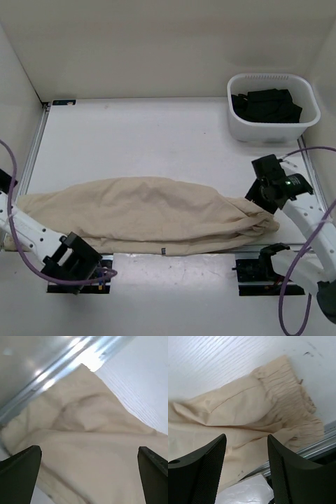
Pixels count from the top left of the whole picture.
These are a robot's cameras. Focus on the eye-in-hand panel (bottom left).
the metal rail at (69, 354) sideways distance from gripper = left by 5 cm
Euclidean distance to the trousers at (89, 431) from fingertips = 22 cm
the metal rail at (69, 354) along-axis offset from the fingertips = 28 cm
